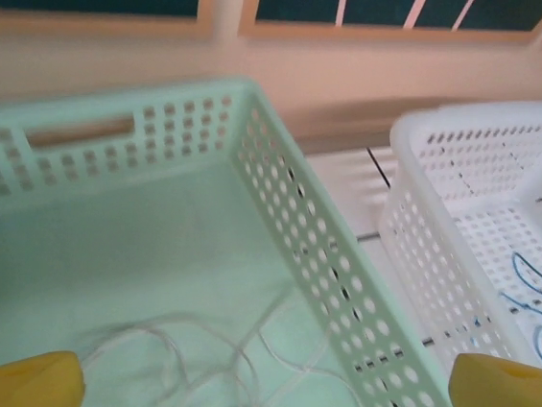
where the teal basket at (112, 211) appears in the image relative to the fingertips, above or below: above
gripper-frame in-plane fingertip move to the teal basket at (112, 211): 11.7 cm to the left; 4.3 cm down
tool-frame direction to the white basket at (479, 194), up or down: down
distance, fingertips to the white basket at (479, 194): 37.0 cm
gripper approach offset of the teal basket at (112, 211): 19.9 cm
